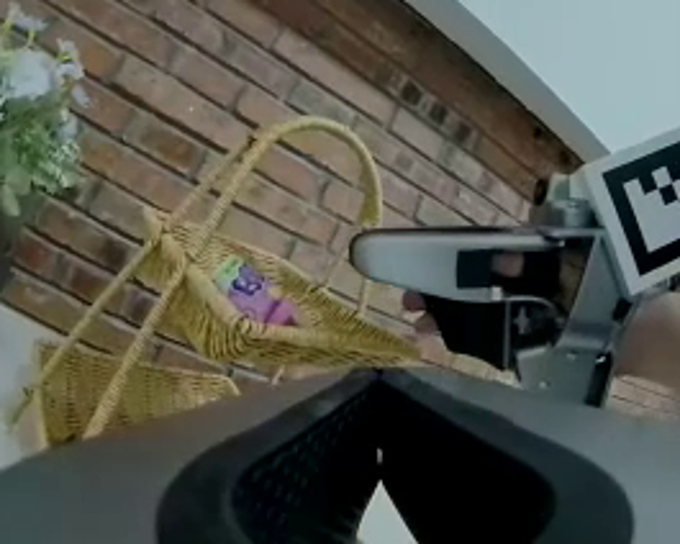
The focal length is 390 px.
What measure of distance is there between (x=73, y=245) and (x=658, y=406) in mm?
1962

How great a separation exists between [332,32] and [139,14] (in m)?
0.305

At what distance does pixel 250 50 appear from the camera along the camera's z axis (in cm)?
52.6

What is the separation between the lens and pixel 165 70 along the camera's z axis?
493 mm

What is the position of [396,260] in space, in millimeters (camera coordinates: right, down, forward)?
(29, -5, 199)

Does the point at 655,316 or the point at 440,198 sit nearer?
the point at 655,316

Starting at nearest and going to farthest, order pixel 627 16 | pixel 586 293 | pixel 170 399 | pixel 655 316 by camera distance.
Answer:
pixel 586 293, pixel 655 316, pixel 170 399, pixel 627 16

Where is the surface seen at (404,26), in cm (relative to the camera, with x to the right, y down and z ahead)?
(11.1, -43.4, 59.5)

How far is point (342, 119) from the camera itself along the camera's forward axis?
605 mm

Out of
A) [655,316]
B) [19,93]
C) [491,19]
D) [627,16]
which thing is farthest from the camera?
[627,16]

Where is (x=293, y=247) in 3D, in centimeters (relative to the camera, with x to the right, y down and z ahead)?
(-7.5, -3.8, 63.1)

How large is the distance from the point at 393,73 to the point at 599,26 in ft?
1.504

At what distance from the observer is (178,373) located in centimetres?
41.8

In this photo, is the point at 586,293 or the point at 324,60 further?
the point at 324,60

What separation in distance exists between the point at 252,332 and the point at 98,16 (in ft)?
1.835

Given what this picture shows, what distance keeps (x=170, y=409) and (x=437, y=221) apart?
0.537 metres

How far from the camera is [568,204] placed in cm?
18.3

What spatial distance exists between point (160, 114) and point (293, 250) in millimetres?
293

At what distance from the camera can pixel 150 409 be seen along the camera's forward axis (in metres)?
0.379

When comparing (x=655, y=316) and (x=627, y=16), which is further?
(x=627, y=16)

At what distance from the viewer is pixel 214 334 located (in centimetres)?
19.1

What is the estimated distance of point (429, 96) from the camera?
2.120 ft

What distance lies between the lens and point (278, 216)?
61.0 cm
